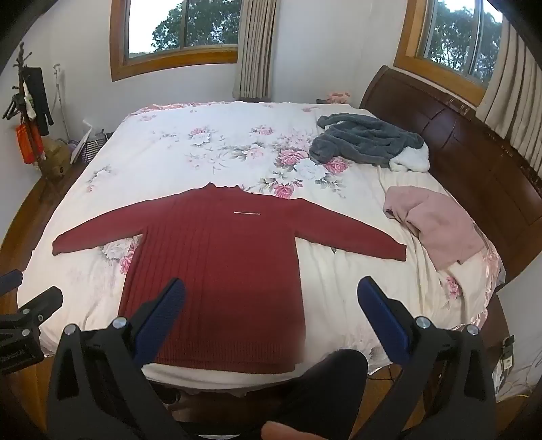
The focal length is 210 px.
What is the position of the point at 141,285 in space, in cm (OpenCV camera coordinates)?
(-35.1, 16.8, 45.2)

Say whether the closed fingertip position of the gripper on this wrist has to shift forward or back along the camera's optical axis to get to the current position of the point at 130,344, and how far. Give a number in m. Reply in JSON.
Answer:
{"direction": "back", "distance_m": 0.074}

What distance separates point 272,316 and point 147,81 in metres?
2.323

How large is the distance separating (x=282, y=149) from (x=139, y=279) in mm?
835

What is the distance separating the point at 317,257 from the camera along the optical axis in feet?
1.900

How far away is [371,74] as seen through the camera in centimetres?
144.4

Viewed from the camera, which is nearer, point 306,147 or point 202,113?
point 306,147

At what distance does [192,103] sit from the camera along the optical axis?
1349mm

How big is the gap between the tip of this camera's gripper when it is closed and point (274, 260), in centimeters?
43.6

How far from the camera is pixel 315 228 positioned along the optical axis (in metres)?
0.648

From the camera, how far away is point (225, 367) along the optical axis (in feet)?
1.217

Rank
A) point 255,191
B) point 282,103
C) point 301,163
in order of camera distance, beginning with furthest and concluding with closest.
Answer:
point 282,103 > point 301,163 > point 255,191

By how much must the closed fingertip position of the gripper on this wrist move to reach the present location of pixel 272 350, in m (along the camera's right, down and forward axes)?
(-0.003, 0.253, 0.275)

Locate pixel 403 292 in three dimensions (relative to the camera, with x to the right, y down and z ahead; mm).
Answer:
(396, 214, 513)

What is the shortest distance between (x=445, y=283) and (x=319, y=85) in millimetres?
2088

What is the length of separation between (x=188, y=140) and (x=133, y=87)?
144.2 centimetres

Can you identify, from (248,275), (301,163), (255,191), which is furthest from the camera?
(301,163)

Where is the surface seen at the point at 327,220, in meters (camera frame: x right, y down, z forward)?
(0.181, -0.007, 0.674)

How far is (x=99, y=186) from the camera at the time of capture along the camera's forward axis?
69.1cm

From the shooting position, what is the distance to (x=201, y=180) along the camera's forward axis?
0.799 meters

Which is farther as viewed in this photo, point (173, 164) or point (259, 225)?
point (173, 164)

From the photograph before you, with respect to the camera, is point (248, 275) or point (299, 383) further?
point (248, 275)

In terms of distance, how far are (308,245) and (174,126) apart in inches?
43.57

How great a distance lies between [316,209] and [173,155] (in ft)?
2.417

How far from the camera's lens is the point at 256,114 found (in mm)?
1277

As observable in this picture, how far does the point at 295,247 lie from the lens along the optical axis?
1.951ft

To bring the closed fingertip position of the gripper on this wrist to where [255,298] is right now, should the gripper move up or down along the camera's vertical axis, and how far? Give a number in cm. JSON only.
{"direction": "down", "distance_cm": 15.0}
